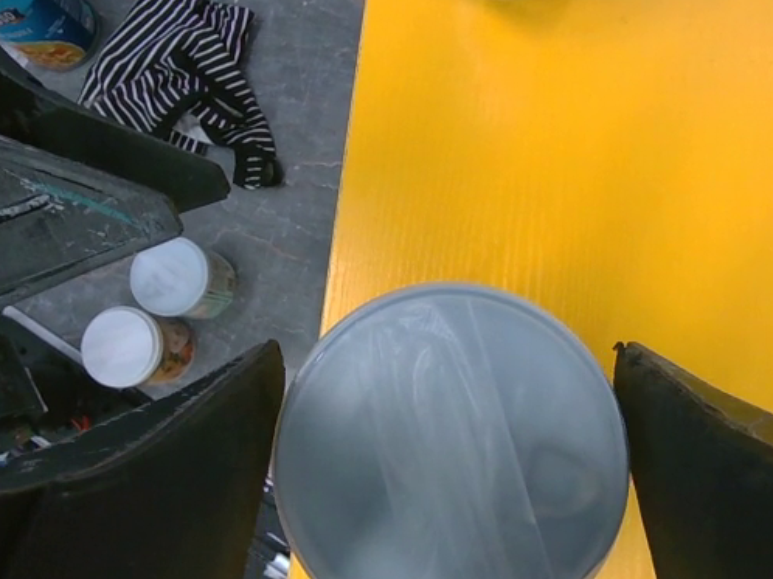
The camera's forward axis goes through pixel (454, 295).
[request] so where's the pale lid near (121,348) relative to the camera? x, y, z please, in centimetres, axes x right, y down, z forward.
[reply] (-27.4, 4.4, 49.5)
